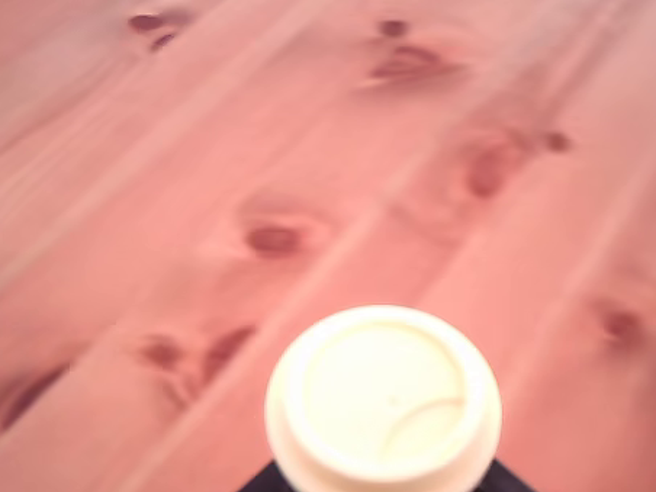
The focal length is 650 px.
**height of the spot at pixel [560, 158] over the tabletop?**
0.0 inches

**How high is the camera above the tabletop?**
9.4 inches

